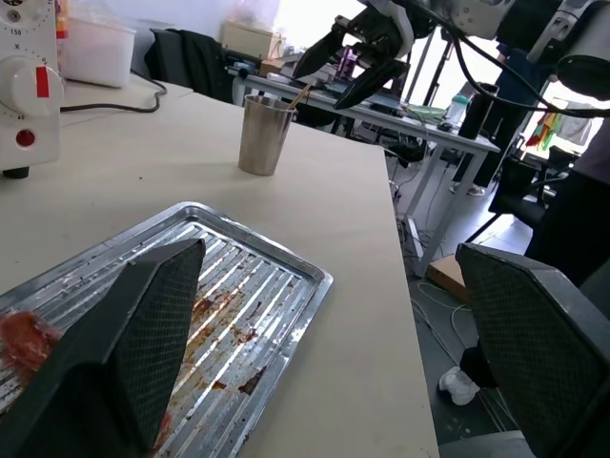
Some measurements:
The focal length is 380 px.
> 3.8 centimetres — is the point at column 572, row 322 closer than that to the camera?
no
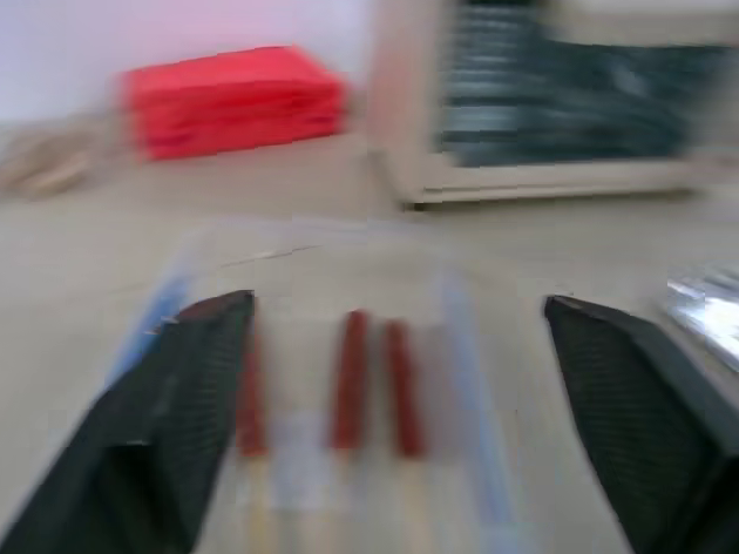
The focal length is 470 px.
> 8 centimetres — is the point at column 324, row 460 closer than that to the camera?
no
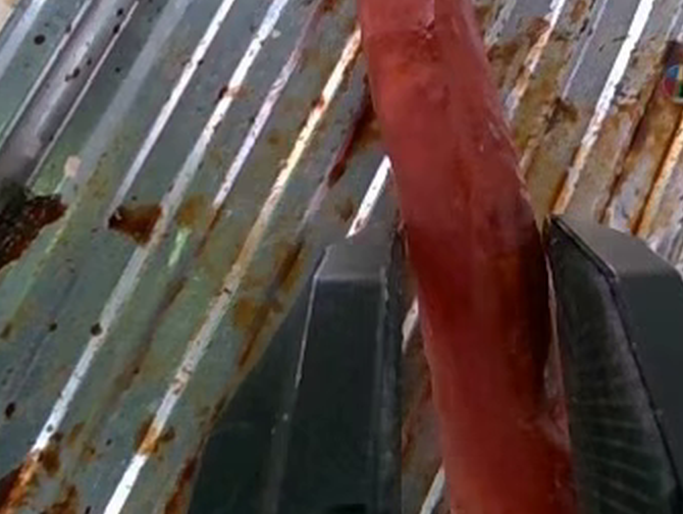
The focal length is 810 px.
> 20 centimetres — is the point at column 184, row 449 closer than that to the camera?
yes
